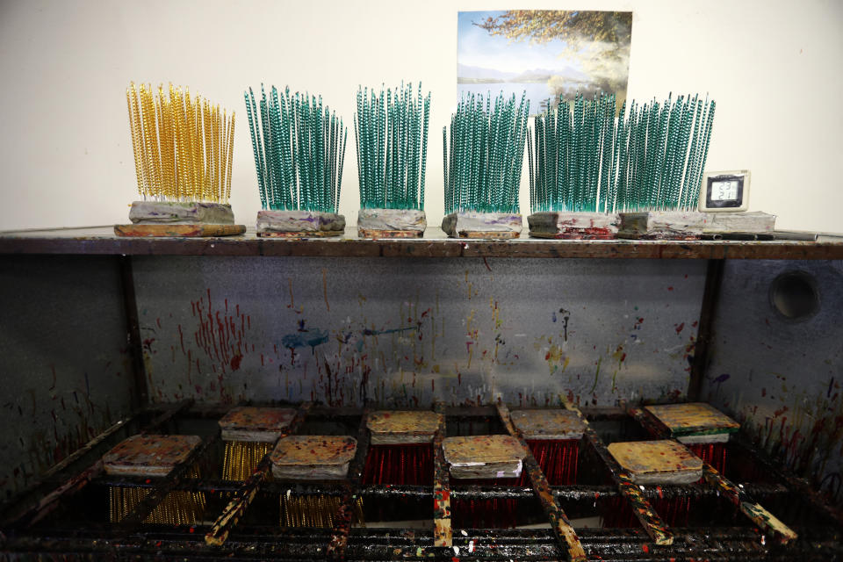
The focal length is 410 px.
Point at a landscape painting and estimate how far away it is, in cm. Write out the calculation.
Position in the image: (544, 54)
Edge pixels: (458, 54), (629, 54)
Apparent span = 629 - 458 = 171 px
Real span ~ 40.0 cm
Distance = focal length * real span / apparent span = 410 * 40.0 / 171 = 95.9 cm
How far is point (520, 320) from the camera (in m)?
0.965
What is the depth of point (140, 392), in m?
0.995
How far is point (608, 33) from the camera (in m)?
0.963
